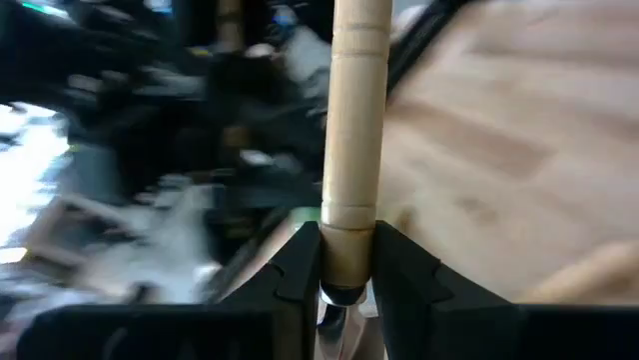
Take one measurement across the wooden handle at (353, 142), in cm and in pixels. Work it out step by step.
Physical span ≈ 1.6 cm
Edges: (326, 140), (381, 144)
Span in pixels = √((381 − 326)² + (144 − 140)²) = 55 px
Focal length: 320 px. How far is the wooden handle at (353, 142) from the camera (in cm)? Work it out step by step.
Depth = focal length × physical span / span in pixels = 320 × 1.6 / 55 = 9.3 cm
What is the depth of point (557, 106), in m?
0.31
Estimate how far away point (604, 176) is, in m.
0.25
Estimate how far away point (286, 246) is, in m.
0.08
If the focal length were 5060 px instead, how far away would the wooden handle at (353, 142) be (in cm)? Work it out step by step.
Depth = focal length × physical span / span in pixels = 5060 × 1.6 / 55 = 147.2 cm
